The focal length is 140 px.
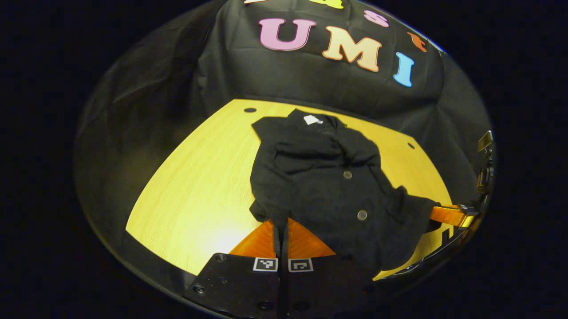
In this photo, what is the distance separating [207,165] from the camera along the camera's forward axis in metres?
0.283

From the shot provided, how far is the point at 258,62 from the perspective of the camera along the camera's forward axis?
59.1cm

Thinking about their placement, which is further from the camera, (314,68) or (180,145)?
(314,68)

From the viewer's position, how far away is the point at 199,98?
0.707m

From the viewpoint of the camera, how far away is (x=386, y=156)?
408mm

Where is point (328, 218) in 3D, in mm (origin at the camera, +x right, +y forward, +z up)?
(78, 216, -113)

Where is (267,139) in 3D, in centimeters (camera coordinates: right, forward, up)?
(-4.0, 33.8, 6.0)

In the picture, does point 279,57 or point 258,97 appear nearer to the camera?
point 279,57

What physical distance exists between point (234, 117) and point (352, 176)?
1.449 ft

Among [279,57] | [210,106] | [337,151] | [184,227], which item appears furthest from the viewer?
[210,106]

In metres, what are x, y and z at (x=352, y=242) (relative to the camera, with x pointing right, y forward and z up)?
(0.113, 0.176, -0.153)

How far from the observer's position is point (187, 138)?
350 millimetres

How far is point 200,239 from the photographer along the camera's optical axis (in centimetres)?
16.3

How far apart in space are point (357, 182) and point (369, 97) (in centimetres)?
70.3

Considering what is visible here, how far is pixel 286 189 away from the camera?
0.830 feet

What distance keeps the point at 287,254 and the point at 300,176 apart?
0.213 meters

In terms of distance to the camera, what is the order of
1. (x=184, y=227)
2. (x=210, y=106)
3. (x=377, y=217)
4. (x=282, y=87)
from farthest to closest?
1. (x=210, y=106)
2. (x=282, y=87)
3. (x=377, y=217)
4. (x=184, y=227)

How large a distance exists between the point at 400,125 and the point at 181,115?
1.396m

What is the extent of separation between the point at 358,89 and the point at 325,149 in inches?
25.07

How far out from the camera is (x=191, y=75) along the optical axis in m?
0.546

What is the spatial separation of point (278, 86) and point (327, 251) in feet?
2.738

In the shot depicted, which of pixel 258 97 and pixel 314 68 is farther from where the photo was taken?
pixel 258 97

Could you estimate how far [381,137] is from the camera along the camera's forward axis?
51.3 centimetres
